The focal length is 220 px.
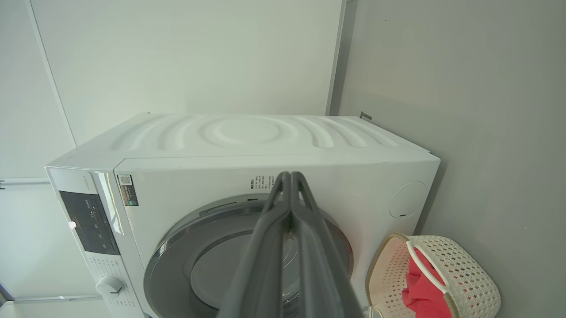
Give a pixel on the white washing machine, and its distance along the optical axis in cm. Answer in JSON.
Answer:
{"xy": [266, 145], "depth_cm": 49.5}

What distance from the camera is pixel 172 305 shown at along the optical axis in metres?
0.497

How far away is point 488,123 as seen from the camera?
445 mm

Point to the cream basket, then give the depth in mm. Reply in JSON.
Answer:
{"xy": [464, 270], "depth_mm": 412}

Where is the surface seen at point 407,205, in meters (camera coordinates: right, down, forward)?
(0.281, 0.072, 0.486)

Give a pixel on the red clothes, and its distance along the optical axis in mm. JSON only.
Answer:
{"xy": [418, 289], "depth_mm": 440}

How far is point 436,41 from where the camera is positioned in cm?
54.8

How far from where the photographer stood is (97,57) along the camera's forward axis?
2.548ft

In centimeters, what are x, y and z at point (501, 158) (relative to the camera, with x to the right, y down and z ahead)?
(43.5, -2.8, 41.4)

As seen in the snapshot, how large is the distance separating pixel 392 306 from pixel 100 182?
0.745 m

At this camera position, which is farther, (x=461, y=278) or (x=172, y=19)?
(x=172, y=19)

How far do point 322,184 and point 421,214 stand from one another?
302 mm

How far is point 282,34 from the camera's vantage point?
32.91 inches

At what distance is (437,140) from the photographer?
58.1cm

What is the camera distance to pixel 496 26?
0.419 m

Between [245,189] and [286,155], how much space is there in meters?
0.109

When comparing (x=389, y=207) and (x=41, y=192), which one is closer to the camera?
(x=389, y=207)

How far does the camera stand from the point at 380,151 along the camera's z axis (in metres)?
0.497

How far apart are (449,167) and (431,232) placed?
6.89 inches
